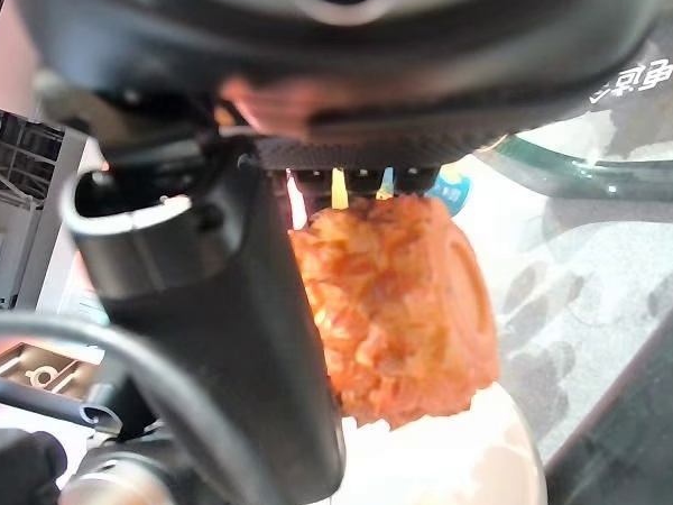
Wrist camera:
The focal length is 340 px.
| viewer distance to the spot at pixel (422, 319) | 99 millimeters |
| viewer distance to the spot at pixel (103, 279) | 58 millimeters |
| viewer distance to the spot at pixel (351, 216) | 110 millimeters |
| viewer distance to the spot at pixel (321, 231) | 110 millimeters |
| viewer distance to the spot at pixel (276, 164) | 82 millimeters |
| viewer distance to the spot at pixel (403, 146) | 73 millimeters |
